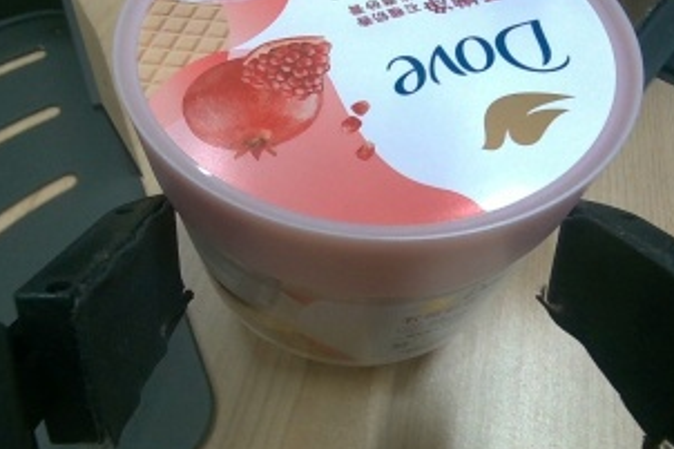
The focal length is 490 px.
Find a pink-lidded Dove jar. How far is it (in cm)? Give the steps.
Pixel: (382, 88)
Edges: (146, 151), (617, 151)
Apparent size = 617 - 146 = 471 px
Real size ≈ 6.7 cm
Depth = focal length * real size / apparent size = 490 * 6.7 / 471 = 7.0 cm
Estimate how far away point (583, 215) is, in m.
0.080
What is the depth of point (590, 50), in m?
0.077
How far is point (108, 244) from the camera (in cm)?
7.7
